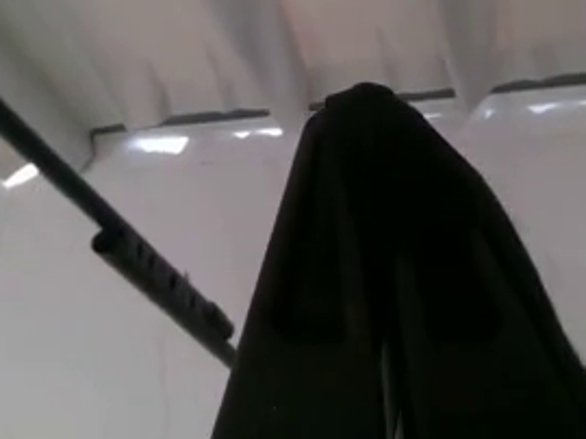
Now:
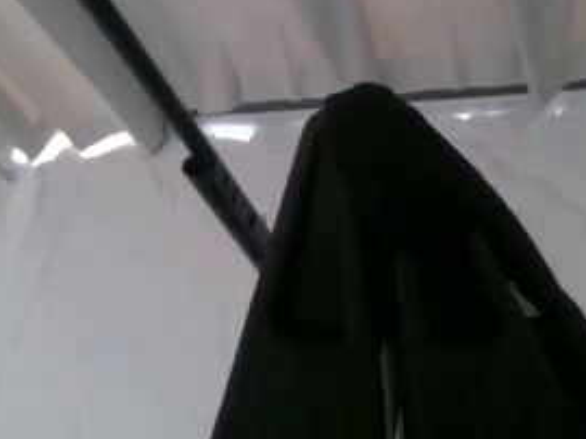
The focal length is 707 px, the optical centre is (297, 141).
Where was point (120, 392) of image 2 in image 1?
[57, 425]
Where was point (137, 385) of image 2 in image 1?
[74, 417]
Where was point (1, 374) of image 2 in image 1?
out of view
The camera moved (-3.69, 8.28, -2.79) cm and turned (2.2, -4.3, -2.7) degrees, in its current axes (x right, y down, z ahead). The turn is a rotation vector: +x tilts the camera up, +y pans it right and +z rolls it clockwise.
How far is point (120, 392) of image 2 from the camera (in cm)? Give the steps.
In image 1: (57, 425)
Lens distortion: small
With the camera's turn undone = (57, 425) rotated by (-2.2, 4.3, 2.7) degrees = (98, 440)
Parallax in y = 440 − 392 = 48 px
Pixels from centre = 440 − 141 = 299 px
Depth = (focal length × move down − pixels from centre × move ahead) / parallax = (707 × 8.28 − 299 × (-2.79)) / 48 = (5853.96 − (-834.21)) / 48 = 6688.17 / 48 = 139.3 cm
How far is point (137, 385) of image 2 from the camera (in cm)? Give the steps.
In image 1: (74, 417)
Lens distortion: small
With the camera's turn undone = (74, 417) rotated by (-2.2, 4.3, 2.7) degrees = (115, 433)
Parallax in y = 433 − 385 = 48 px
Pixels from centre = 433 − 141 = 292 px
Depth = (focal length × move down − pixels from centre × move ahead) / parallax = (707 × 8.28 − 292 × (-2.79)) / 48 = (5853.96 − (-814.68)) / 48 = 6668.64 / 48 = 138.9 cm
